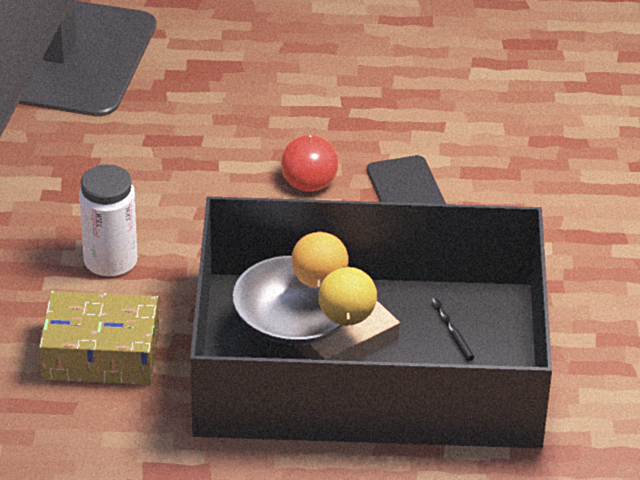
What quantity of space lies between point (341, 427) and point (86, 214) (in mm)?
397

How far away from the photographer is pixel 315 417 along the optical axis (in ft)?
8.210

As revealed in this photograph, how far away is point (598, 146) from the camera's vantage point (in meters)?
2.907

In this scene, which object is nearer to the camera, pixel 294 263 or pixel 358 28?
pixel 294 263

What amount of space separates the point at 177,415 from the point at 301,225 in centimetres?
27.1

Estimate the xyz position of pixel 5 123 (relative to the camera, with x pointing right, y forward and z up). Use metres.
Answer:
(-0.372, 2.760, 0.138)

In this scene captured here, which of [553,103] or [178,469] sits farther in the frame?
[553,103]

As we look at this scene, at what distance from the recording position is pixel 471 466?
98.56 inches

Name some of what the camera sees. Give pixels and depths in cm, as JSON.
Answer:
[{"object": "jar", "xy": [108, 220], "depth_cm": 265.0}]

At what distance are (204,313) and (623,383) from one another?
47.4 cm

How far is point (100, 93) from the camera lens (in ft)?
9.686

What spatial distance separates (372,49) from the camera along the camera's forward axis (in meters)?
3.046

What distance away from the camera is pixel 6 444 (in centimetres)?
251.6

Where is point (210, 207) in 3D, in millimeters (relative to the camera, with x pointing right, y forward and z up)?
(-124, 2647, 37)

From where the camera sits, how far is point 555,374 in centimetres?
260.9

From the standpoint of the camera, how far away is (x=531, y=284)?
8.857 feet

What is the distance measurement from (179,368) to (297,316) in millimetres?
145

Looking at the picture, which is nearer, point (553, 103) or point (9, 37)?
point (9, 37)
